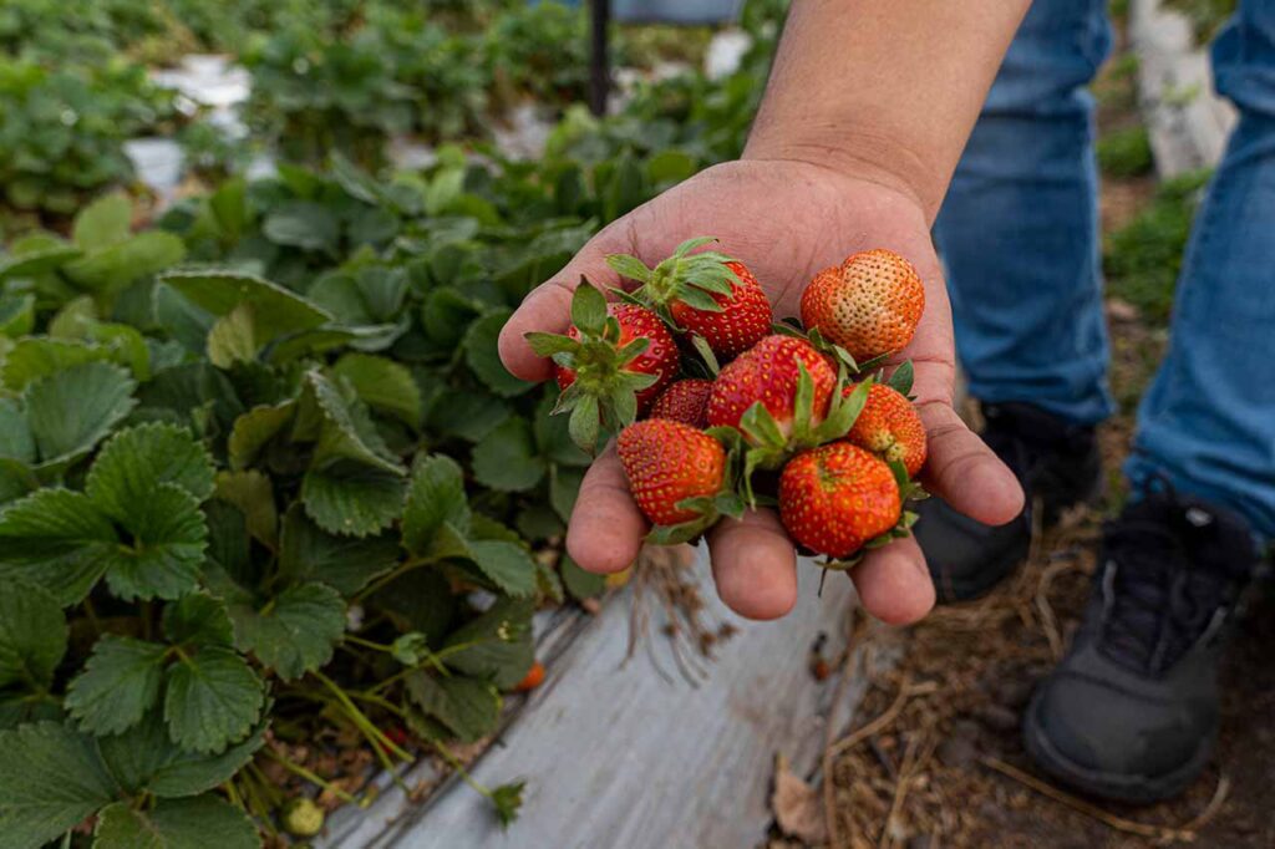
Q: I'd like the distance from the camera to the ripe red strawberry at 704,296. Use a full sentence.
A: The depth of the ripe red strawberry at 704,296 is 432 mm.
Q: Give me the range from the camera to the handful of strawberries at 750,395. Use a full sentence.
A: The depth of the handful of strawberries at 750,395 is 413 mm.
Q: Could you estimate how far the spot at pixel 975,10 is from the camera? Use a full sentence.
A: In this image, the depth of the spot at pixel 975,10 is roughly 523 mm.
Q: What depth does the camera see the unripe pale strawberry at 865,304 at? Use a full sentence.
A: From the lens, the unripe pale strawberry at 865,304 is about 437 mm away.
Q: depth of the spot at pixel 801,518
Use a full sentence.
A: Looking through the camera, the spot at pixel 801,518 is about 402 mm away.
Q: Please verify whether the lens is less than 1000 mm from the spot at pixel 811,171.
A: Yes.
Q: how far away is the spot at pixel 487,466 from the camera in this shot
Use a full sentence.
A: The spot at pixel 487,466 appears at a camera distance of 543 mm.
